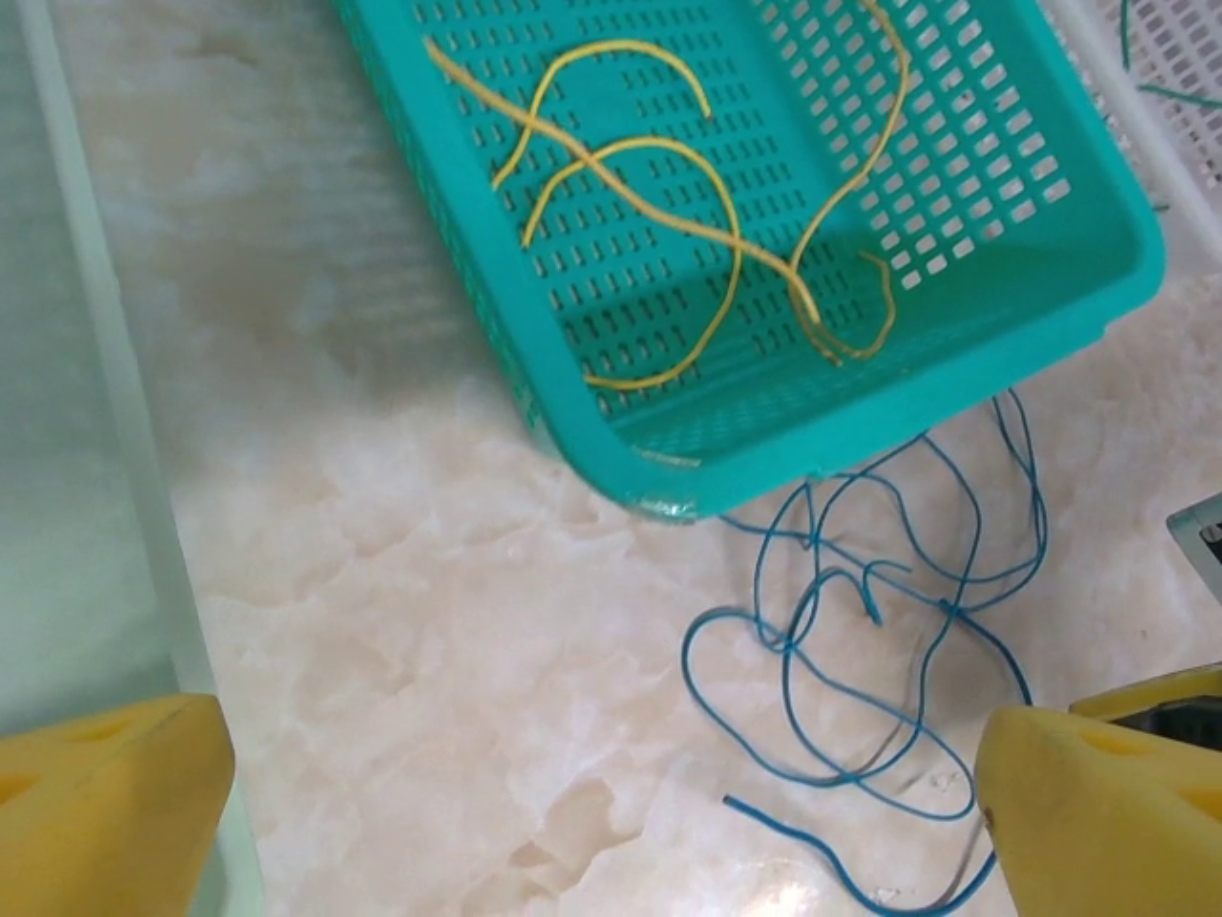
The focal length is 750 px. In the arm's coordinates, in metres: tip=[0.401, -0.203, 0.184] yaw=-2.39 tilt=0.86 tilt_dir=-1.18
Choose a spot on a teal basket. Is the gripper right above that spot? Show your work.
Teal basket: at (1007, 214)
Where the gripper would land: (407, 729)
Gap right in the picture ≈ 0.215 m
Gap up in the picture ≈ 0.202 m
Picture right, in the arm's axes = (cos(yaw), sin(yaw)) = (cos(-2.39), sin(-2.39)) = (-0.731, -0.683)
Picture up, in the arm's axes = (-sin(yaw), cos(yaw)) = (0.683, -0.731)
Move = gap right × picture right + gap up × picture up = 0.215 × (-0.731, -0.683) + 0.202 × (0.683, -0.731) = (-0.019, -0.295) m
Goal = tip + move = (0.401, -0.203) + (-0.019, -0.295) = (0.382, -0.498) m
Length of the move = √((-0.019)² + (-0.295)²) = 0.296 m
Lined up (within 0.02 m)? 0.296 ≥ 0.02, so no
